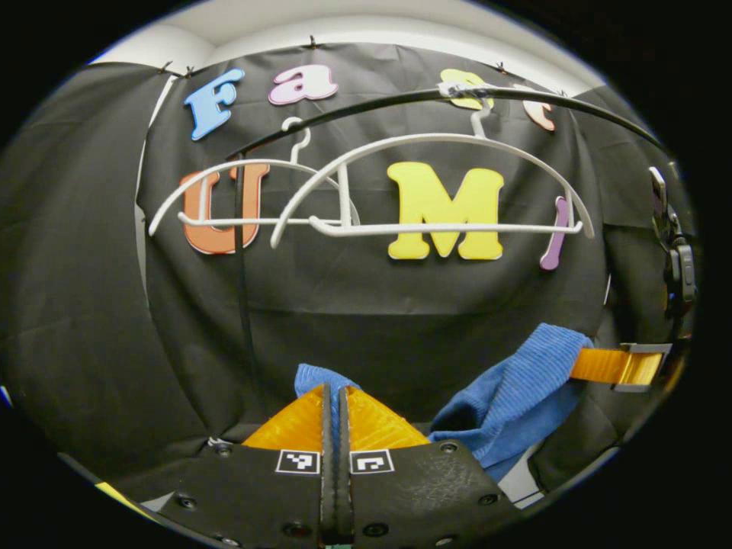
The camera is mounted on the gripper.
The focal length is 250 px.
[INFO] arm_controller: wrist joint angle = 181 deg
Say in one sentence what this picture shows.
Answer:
Two white hangers hang from a black rail in front of a dark backdrop with colourful letters, while blue fabric is held below by grippers.
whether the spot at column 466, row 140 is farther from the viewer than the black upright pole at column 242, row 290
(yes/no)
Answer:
no
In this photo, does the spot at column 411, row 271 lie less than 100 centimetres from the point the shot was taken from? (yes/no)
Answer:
yes
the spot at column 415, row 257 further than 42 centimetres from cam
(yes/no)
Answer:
yes
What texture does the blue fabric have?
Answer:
Ribbed, with fine parallel lines
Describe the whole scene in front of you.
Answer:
A black curtain covers the background, with large colourful letters on it and a pale wall or ceiling showing above. Two white hangers hang on a black rail across the view. Lower down, your orange and black gripper fingers are in view with a piece of blue ribbed cloth, and another orange gripper reaches in from the right.
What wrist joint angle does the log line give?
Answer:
181 degrees
